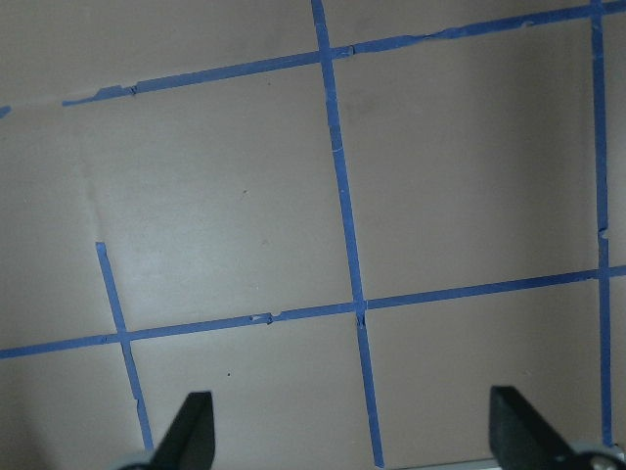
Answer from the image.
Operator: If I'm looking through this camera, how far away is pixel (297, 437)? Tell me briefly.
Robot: Around 48.8 cm.
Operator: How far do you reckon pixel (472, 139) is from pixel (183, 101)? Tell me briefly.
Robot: Straight line: 26.9 cm.
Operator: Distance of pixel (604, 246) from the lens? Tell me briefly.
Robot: Close to 43.3 cm.
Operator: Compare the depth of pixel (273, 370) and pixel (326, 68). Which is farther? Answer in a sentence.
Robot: Pixel (273, 370) is more distant.
